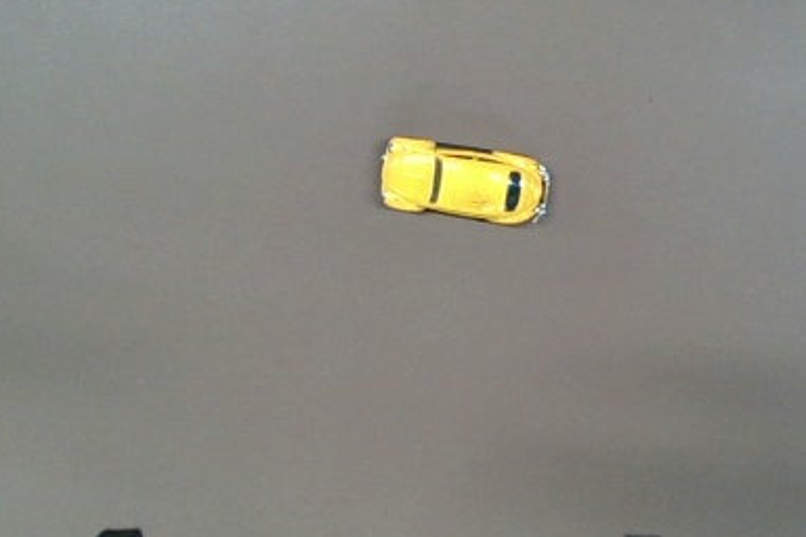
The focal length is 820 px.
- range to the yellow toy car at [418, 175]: 0.520 metres
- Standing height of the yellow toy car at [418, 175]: 0.039 metres
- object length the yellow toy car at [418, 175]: 0.109 metres
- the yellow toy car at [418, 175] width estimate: 0.043 metres
